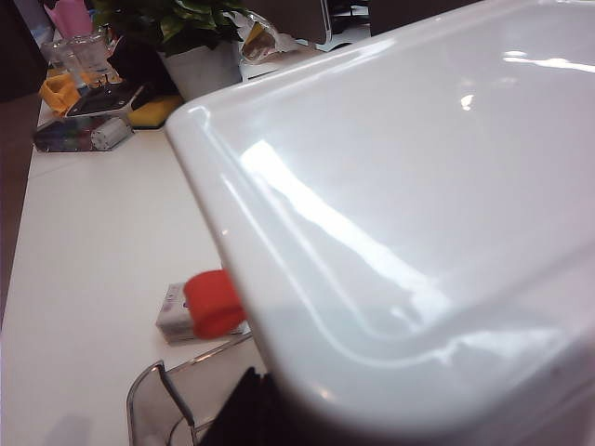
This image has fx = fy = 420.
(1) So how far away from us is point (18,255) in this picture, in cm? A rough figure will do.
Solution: It's roughly 58 centimetres from the lens.
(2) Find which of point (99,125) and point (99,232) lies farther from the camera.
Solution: Farther: point (99,125)
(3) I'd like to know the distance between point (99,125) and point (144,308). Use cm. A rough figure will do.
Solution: Around 55 centimetres.
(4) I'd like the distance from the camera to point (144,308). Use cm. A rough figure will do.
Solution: Estimated at 44 centimetres.
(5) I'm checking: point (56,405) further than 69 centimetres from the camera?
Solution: No
